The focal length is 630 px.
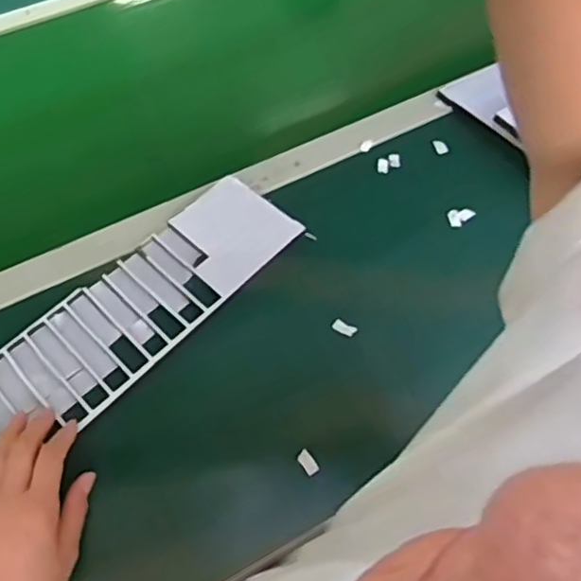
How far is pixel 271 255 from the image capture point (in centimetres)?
63.8

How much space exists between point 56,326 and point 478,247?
42.9cm

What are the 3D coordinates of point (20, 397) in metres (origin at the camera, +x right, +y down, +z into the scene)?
(-0.236, 0.095, 0.525)

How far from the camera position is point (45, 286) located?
1.932 feet

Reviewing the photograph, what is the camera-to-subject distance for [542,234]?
379 millimetres

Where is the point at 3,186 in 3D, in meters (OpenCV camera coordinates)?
(-0.372, -0.132, 0.747)

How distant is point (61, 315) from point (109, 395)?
0.095 m

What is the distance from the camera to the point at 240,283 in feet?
2.018

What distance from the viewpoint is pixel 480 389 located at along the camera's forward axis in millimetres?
387

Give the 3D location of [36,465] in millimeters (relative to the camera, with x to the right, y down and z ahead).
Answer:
(-193, 132, 464)

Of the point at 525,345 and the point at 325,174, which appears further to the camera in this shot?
the point at 325,174

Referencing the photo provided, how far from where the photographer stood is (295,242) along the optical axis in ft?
2.148

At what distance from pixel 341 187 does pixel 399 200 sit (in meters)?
0.062

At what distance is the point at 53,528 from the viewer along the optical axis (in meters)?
0.443

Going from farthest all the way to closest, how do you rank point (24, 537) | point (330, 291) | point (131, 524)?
point (330, 291)
point (131, 524)
point (24, 537)

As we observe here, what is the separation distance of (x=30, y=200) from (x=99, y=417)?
374 mm

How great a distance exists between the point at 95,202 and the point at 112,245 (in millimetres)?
208

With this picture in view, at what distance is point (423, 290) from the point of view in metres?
0.651

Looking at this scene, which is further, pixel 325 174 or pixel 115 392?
pixel 325 174

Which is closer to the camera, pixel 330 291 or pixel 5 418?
pixel 5 418

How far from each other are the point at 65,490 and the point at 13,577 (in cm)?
6.9

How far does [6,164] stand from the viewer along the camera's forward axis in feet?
2.445

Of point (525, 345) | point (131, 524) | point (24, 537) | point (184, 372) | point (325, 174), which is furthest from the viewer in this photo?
point (325, 174)
